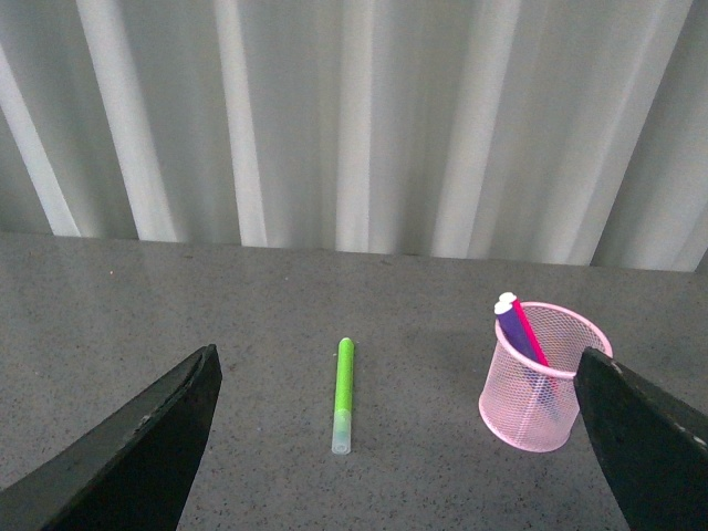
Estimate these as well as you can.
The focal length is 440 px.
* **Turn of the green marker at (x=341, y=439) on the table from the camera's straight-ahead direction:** 1 deg
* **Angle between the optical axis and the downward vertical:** 60 deg
